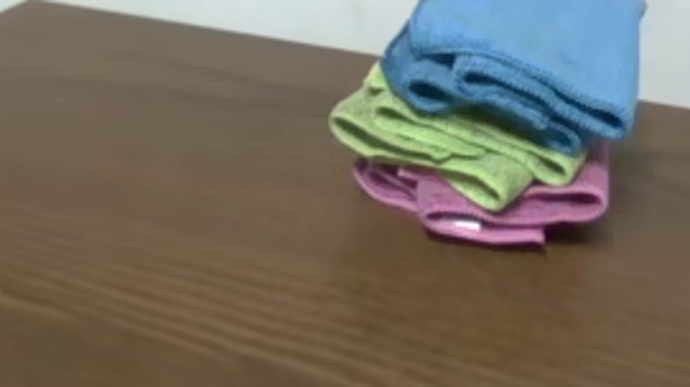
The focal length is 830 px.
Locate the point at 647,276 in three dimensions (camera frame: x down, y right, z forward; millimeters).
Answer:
(43, 156, 412)

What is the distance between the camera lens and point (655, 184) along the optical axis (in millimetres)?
492

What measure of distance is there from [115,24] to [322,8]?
174mm

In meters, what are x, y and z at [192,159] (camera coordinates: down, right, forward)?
(-0.020, -0.092, 0.517)

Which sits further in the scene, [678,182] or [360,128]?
[678,182]

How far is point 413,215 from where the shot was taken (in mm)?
463

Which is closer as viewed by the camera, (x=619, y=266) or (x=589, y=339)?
(x=589, y=339)

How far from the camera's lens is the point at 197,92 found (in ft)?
1.965

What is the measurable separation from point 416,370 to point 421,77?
14.2 cm

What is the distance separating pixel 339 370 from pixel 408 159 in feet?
0.392

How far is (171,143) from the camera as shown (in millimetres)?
534

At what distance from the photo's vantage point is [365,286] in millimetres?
405

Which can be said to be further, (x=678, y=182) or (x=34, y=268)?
(x=678, y=182)

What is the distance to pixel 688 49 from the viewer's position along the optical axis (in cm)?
60.0

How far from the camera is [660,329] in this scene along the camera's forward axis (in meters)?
0.376

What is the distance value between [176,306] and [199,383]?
0.054 metres

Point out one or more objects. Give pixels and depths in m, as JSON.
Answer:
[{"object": "lime-green cloth", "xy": [449, 143], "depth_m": 0.412}, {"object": "purple cloth", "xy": [525, 207], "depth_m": 0.418}]

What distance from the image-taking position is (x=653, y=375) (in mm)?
349
